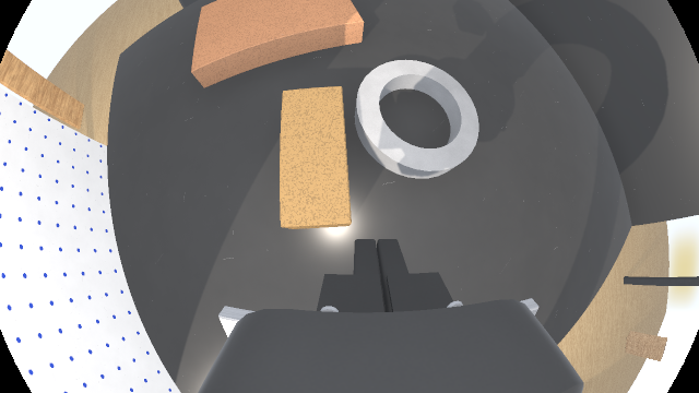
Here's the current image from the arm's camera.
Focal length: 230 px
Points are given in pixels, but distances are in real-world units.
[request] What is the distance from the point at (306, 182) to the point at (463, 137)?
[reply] 13.7 cm
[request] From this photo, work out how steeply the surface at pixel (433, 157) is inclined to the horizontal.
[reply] 0 deg
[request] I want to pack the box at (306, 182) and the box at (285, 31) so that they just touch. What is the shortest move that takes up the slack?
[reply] 7.7 cm
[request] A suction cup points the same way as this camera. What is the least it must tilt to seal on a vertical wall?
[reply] 80 deg
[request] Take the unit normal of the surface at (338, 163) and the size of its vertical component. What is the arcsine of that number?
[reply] 90 deg
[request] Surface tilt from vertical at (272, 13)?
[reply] 90 deg
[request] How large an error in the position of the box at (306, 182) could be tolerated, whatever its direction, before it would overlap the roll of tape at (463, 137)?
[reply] 1.2 cm
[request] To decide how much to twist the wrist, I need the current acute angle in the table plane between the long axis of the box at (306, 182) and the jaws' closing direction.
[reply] 86 deg
